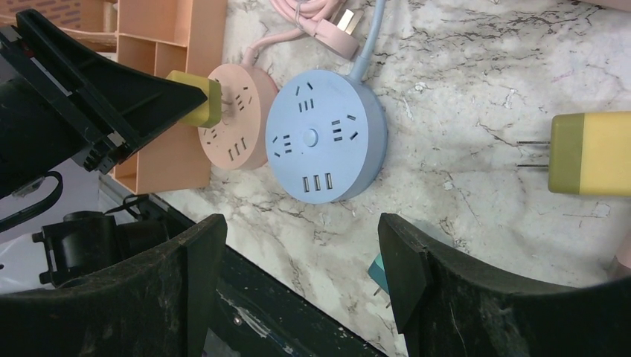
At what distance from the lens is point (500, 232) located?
20.6cm

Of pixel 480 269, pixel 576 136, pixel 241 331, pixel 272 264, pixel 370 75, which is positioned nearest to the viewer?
pixel 480 269

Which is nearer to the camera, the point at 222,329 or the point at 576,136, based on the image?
the point at 576,136

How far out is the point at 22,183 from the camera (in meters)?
0.20

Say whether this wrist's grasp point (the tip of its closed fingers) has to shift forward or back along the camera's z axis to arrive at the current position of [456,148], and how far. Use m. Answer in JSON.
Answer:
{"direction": "forward", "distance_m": 0.070}

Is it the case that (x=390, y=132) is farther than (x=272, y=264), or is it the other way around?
(x=272, y=264)

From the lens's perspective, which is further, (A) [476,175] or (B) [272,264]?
(B) [272,264]

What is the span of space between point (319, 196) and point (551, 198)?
154mm

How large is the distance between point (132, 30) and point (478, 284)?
411mm

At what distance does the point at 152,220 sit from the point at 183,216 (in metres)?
0.05

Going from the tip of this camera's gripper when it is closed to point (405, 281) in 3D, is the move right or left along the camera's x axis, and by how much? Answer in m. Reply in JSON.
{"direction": "right", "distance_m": 0.037}

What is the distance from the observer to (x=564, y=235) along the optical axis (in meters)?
0.18

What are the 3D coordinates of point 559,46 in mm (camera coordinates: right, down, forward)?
(137, -76, 180)

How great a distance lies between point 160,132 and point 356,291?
206 millimetres

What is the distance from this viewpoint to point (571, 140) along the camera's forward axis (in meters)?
0.16

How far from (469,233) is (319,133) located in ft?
0.43

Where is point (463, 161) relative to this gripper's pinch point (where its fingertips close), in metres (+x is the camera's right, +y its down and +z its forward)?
(0.105, -0.032, 0.068)

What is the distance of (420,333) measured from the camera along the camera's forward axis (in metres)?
0.10

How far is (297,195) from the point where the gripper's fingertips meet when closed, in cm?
12.7

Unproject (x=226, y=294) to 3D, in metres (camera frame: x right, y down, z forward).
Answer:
(-0.114, 0.143, 0.402)

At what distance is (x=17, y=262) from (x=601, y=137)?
0.50 metres

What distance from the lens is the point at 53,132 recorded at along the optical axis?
0.662ft

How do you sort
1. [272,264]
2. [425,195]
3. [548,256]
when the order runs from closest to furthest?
[548,256], [425,195], [272,264]

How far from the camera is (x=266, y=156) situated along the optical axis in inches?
12.82

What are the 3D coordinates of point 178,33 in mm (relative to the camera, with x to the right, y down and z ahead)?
(-165, -174, 379)

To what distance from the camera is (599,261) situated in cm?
17.6

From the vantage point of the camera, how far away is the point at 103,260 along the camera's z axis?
1.242 feet
